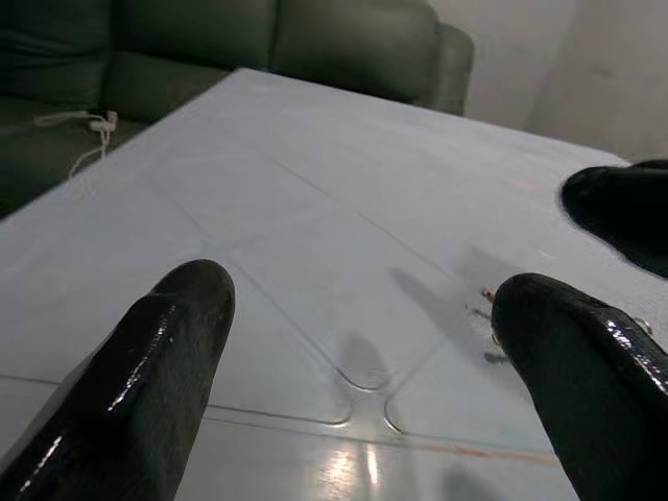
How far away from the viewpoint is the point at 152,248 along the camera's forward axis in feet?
0.686

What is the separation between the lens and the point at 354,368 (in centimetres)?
16.8

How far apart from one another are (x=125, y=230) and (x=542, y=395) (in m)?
0.207

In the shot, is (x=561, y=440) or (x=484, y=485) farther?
(x=484, y=485)

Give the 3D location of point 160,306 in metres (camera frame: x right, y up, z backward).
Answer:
(-0.031, -0.010, -0.073)

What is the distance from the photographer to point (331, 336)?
182 mm

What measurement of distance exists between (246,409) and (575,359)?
0.342 ft

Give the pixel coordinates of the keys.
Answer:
[488, 296]

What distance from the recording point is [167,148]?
334 millimetres

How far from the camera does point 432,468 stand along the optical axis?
0.137 meters

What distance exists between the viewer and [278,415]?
141mm

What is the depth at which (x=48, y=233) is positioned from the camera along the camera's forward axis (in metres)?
0.201

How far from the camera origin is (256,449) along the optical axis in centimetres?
12.8

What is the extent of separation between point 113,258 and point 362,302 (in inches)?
4.73

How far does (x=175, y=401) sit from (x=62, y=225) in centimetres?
18.3

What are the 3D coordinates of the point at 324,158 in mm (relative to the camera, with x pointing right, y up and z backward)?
(-15, 89, -404)

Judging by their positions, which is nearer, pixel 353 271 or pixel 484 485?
pixel 484 485
